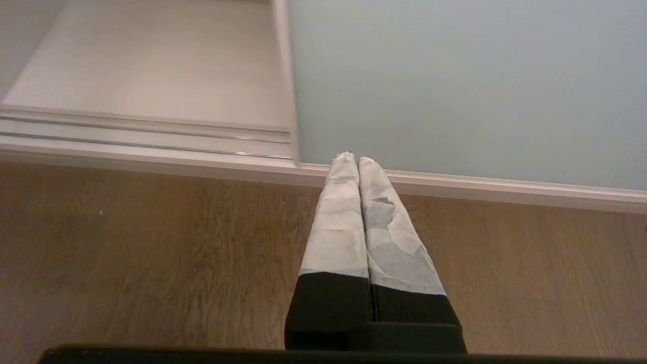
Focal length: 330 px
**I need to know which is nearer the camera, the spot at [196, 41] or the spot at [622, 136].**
the spot at [622, 136]

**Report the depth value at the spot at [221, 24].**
85.7 cm

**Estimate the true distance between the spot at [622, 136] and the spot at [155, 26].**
107.7 cm

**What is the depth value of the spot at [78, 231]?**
68.9 cm

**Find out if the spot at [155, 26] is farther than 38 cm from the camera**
yes

